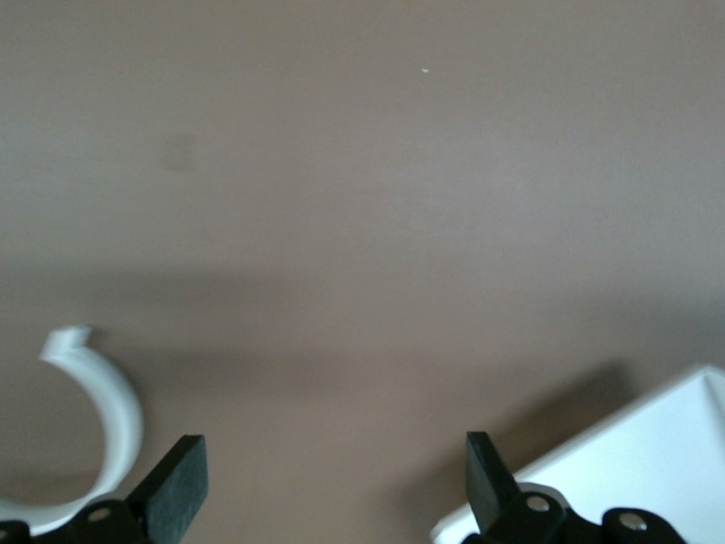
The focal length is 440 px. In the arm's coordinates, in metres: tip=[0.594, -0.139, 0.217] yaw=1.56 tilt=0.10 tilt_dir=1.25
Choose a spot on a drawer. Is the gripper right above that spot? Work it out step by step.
Drawer: at (633, 465)
Where the gripper would land: (330, 318)
Error right in the image ≈ 0.246 m
Error up in the image ≈ -0.120 m
Image right, in the arm's axes = (cos(yaw), sin(yaw)) = (cos(1.56), sin(1.56)) = (0.011, 1.000)
Image up, in the arm's axes = (-sin(yaw), cos(yaw)) = (-1.000, 0.011)
Move = error right × image right + error up × image up = 0.246 × (0.011, 1.000) + (-0.120) × (-1.000, 0.011) = (0.123, 0.245) m
Target = tip + move = (0.594, -0.139) + (0.123, 0.245) = (0.717, 0.106) m
Distance to move = √(0.123² + 0.245²) = 0.274 m
Lined up (within 0.02 m)? 0.274 ≥ 0.02, so no
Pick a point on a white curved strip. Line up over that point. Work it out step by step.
White curved strip: at (122, 434)
Where the gripper would land: (330, 318)
Error right in the image ≈ -0.177 m
Error up in the image ≈ -0.091 m
Image right, in the arm's axes = (cos(yaw), sin(yaw)) = (cos(1.56), sin(1.56)) = (0.011, 1.000)
Image up, in the arm's axes = (-sin(yaw), cos(yaw)) = (-1.000, 0.011)
Move = error right × image right + error up × image up = -0.177 × (0.011, 1.000) + (-0.091) × (-1.000, 0.011) = (0.089, -0.178) m
Target = tip + move = (0.594, -0.139) + (0.089, -0.178) = (0.683, -0.317) m
Distance to move = √(0.089² + (-0.178)²) = 0.199 m
Lined up before moving (within 0.02 m)? 0.199 ≥ 0.02, so no
